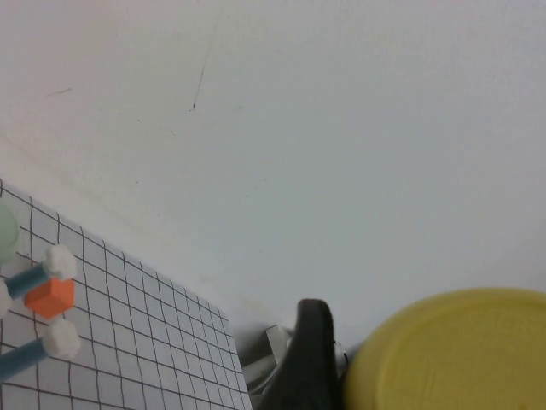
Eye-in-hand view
how far apart the point at [242, 46] and the orange block at [49, 295]
=> 0.383 m.
how far apart the point at [215, 342] and the point at [127, 200]
=> 0.424 m.
how far apart the point at [291, 193] and the point at [12, 192]
=> 0.412 m.
how far apart the point at [461, 221] and the point at [484, 244]
=> 0.137 m.
closest to cam between the orange block at [49, 295] and the point at [215, 342]?
=> The orange block at [49, 295].
What's the depth of the point at [484, 244] in this frame?
=> 1.157 m.
Can you tell how far the point at [461, 221] is from the camera?
=> 1.062 m.
ok so the point at [12, 192] and the point at [291, 193], which one is further away from the camera in this shot
=> The point at [291, 193].
